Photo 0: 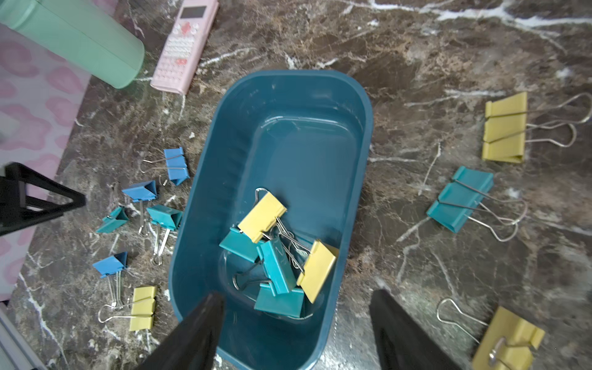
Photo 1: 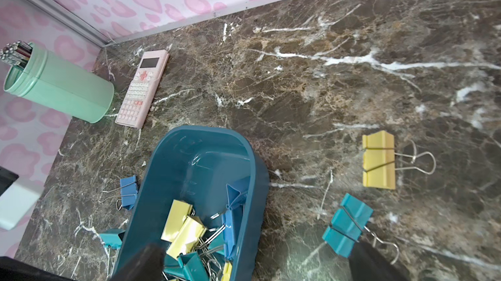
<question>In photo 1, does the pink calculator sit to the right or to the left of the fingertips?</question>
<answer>Left.</answer>
